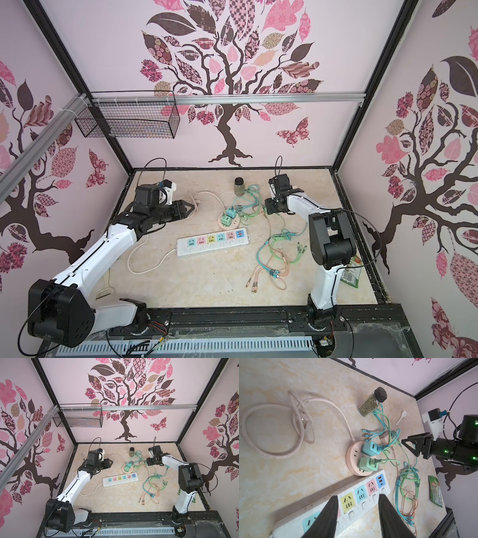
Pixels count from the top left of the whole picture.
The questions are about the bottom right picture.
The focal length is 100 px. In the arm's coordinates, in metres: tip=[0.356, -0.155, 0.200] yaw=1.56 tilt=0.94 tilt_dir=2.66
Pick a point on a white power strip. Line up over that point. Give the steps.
White power strip: pixel (352, 501)
Going straight down, the gripper lands at: (315, 489)
Offset right in the picture ≈ 0.088 m
Offset up in the picture ≈ -0.030 m
Picture right, in the arm's axes = (cos(yaw), sin(yaw)) = (cos(1.56), sin(1.56)) = (0.011, 1.000)
Picture up, in the arm's axes = (-sin(yaw), cos(yaw)) = (-1.000, 0.011)
Move = offset right · picture right + offset up · picture up = 0.088 · (0.011, 1.000) + (-0.030) · (-1.000, 0.011) = (0.031, 0.088) m
Goal = tip + move = (0.356, -0.155) + (0.031, 0.088) = (0.387, -0.067) m
Distance to move = √(0.031² + 0.088²) = 0.093 m
Already lined up (within 0.02 m)? 0.093 ≥ 0.02, so no
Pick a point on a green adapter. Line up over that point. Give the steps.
Green adapter: pixel (366, 464)
Going straight down, the gripper lands at: (315, 489)
Offset right in the picture ≈ 0.102 m
Offset up in the picture ≈ 0.053 m
Picture right, in the arm's axes = (cos(yaw), sin(yaw)) = (cos(1.56), sin(1.56)) = (0.011, 1.000)
Picture up, in the arm's axes = (-sin(yaw), cos(yaw)) = (-1.000, 0.011)
Move = offset right · picture right + offset up · picture up = 0.102 · (0.011, 1.000) + 0.053 · (-1.000, 0.011) = (-0.052, 0.103) m
Goal = tip + move = (0.356, -0.155) + (-0.052, 0.103) = (0.304, -0.052) m
Distance to move = √((-0.052)² + 0.103²) = 0.115 m
Already lined up (within 0.02 m)? 0.115 ≥ 0.02, so no
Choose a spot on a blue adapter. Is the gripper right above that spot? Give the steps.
Blue adapter: pixel (370, 448)
Going straight down, the gripper lands at: (315, 489)
Offset right in the picture ≈ 0.116 m
Offset up in the picture ≈ 0.095 m
Picture right, in the arm's axes = (cos(yaw), sin(yaw)) = (cos(1.56), sin(1.56)) = (0.011, 1.000)
Picture up, in the arm's axes = (-sin(yaw), cos(yaw)) = (-1.000, 0.011)
Move = offset right · picture right + offset up · picture up = 0.116 · (0.011, 1.000) + 0.095 · (-1.000, 0.011) = (-0.094, 0.117) m
Goal = tip + move = (0.356, -0.155) + (-0.094, 0.117) = (0.262, -0.038) m
Distance to move = √((-0.094)² + 0.117²) = 0.150 m
Lined up (within 0.02 m)? 0.150 ≥ 0.02, so no
